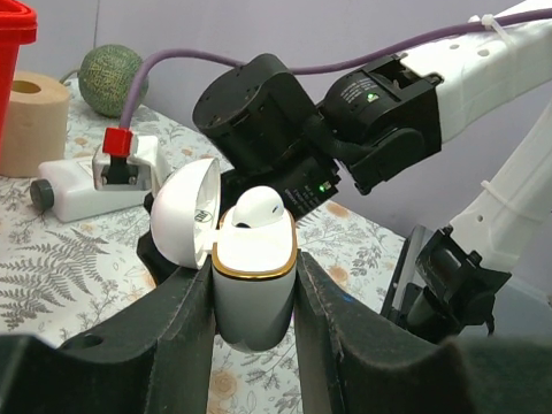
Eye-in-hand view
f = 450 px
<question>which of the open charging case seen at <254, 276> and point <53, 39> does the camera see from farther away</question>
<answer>Point <53, 39>, by depth.</answer>
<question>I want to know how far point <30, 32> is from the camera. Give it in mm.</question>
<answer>It's about 367 millimetres away.</answer>
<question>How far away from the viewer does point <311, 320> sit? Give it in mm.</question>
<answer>It's roughly 93 millimetres from the lens.</answer>
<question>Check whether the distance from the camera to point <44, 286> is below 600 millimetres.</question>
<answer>yes</answer>
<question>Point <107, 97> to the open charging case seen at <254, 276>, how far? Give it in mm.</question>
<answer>About 711 millimetres apart.</answer>
